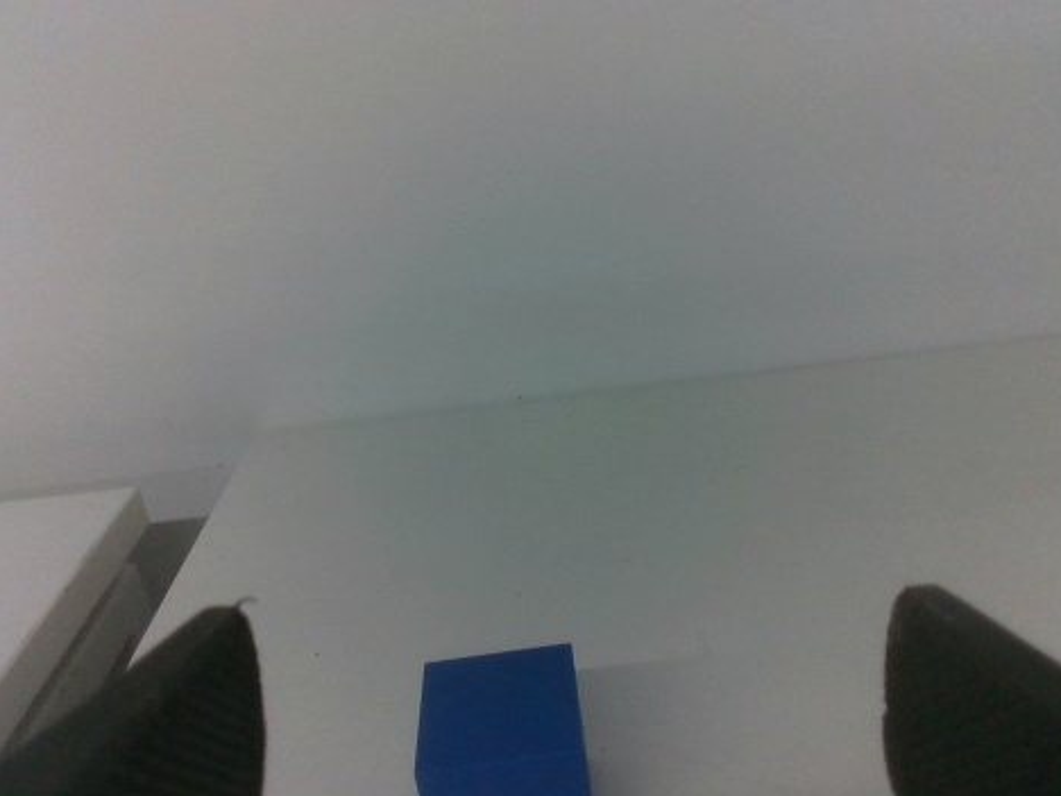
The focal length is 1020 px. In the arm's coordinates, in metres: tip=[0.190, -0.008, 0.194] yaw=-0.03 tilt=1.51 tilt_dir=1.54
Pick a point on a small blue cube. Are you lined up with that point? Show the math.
Small blue cube: pixel (504, 731)
Spot straight below the gripper: below the picture
Offset right in the picture ≈ -0.031 m
Offset up in the picture ≈ 0.145 m
Picture right, in the arm's axes = (cos(yaw), sin(yaw)) = (cos(-0.03), sin(-0.03)) = (1.000, -0.030)
Picture up, in the arm's axes = (-sin(yaw), cos(yaw)) = (0.030, 1.000)
Move = offset right * picture right + offset up * picture up = -0.031 * (1.000, -0.030) + 0.145 * (0.030, 1.000) = (-0.027, 0.146) m
New position = tip + move = (0.190, -0.008) + (-0.027, 0.146) = (0.163, 0.138) m
Length of the move = sqrt((-0.027)^2 + 0.146^2) = 0.148 m
Lined up (within 0.02 m)? 0.148 >= 0.02, so no
